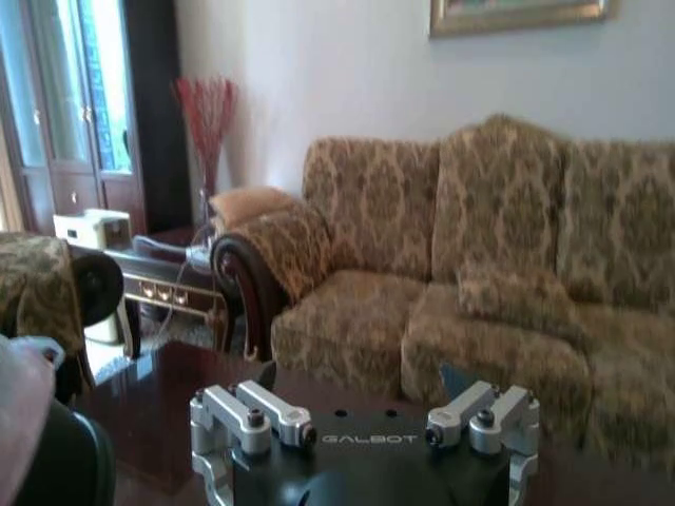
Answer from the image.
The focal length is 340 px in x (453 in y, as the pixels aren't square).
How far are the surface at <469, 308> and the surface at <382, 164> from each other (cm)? 78.4 cm
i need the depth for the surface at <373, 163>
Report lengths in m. 1.819 m
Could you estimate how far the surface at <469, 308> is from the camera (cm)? 126.6 cm
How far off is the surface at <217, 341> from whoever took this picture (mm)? 1617 mm
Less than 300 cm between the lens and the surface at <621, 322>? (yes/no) yes
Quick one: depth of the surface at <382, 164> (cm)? 180.5 cm
